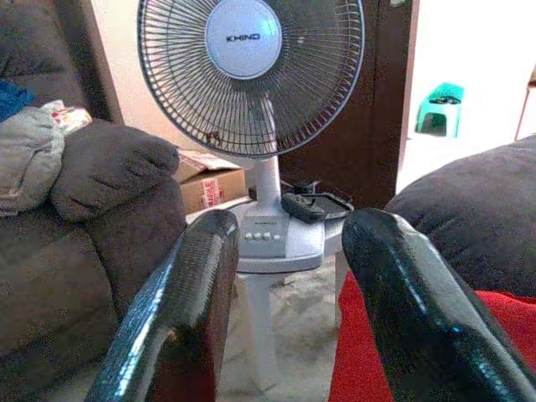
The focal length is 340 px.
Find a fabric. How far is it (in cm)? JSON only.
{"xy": [32, 142], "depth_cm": 72.1}
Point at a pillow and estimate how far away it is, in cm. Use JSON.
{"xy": [121, 171], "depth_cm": 72.1}
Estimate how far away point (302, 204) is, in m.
0.727
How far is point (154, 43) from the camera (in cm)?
51.9
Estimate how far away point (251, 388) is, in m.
0.811
